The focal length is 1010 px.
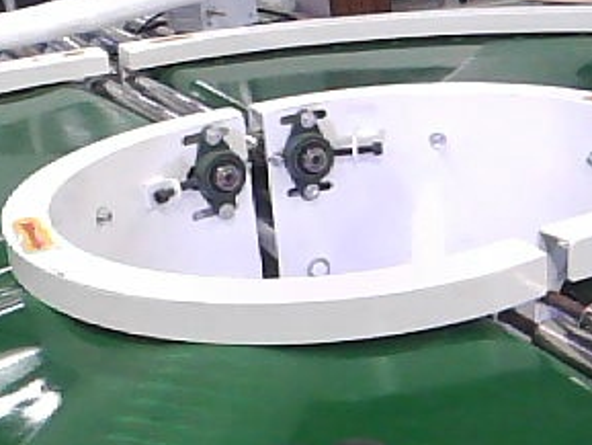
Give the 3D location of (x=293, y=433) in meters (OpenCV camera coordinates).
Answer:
(-0.001, 0.123, 0.583)

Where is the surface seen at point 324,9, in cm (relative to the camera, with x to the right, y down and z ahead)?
(6.4, -45.9, 219.9)

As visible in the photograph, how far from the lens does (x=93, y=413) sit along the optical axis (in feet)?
2.053

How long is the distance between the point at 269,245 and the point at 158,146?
0.192 meters

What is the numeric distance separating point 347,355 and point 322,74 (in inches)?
36.09

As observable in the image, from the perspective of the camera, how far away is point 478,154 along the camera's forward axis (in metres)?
1.173

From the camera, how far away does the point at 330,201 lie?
3.976 feet

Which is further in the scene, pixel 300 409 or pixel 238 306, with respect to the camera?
pixel 238 306

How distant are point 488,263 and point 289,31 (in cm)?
105.5

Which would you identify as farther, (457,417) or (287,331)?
(287,331)

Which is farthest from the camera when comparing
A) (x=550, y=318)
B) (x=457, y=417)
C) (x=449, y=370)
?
(x=550, y=318)

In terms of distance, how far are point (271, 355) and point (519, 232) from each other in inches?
21.79

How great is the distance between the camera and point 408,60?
156.2 cm

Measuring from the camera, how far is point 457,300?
0.677m

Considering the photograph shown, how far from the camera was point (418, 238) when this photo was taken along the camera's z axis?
1216mm

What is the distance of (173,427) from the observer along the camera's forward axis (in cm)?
60.2

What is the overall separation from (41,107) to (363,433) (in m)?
0.972

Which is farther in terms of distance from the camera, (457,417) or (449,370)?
(449,370)

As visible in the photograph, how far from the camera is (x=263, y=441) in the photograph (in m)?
0.579

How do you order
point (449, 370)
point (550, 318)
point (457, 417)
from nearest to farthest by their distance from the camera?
point (457, 417)
point (449, 370)
point (550, 318)

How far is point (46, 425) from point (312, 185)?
62.7cm

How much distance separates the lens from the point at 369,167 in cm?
120.3

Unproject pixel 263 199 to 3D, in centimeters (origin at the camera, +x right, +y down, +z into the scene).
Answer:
(-3.7, -2.6, 118.5)
